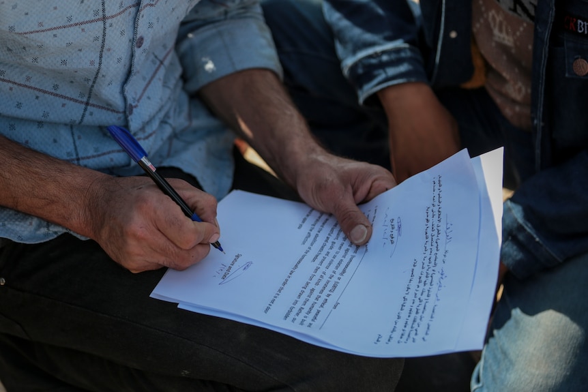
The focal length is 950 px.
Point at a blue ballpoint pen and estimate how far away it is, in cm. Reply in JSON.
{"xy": [151, 170], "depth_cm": 79.1}
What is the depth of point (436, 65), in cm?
105.6
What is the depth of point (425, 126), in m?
1.053
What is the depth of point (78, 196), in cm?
82.1
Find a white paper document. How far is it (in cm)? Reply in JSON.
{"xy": [370, 279], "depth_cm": 79.2}
